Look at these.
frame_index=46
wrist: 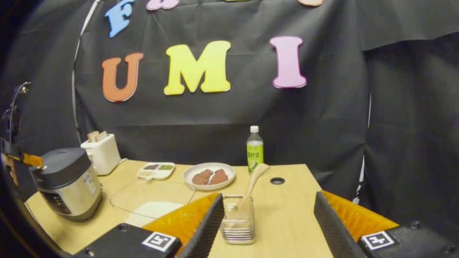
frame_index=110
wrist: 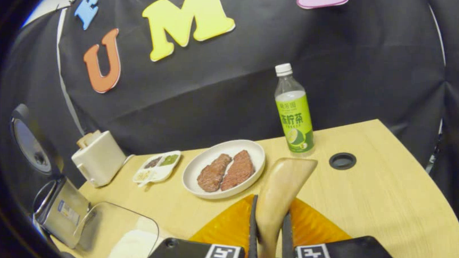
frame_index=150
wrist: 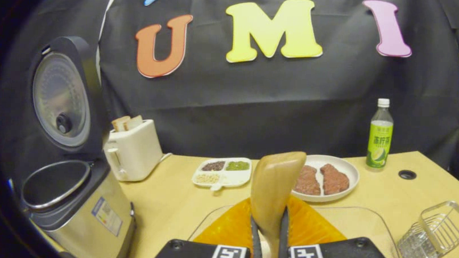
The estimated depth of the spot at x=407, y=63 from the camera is 409 mm.
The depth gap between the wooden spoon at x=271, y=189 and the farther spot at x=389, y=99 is 391 mm.
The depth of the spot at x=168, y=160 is 657 mm.
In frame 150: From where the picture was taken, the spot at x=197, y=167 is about 575 mm away.
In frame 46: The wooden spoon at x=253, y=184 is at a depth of 393 mm.
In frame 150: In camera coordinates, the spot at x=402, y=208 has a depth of 204 mm.
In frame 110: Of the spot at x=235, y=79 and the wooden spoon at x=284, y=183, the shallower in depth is the wooden spoon at x=284, y=183.
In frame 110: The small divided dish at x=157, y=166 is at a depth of 535 mm.
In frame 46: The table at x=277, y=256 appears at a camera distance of 280 mm.
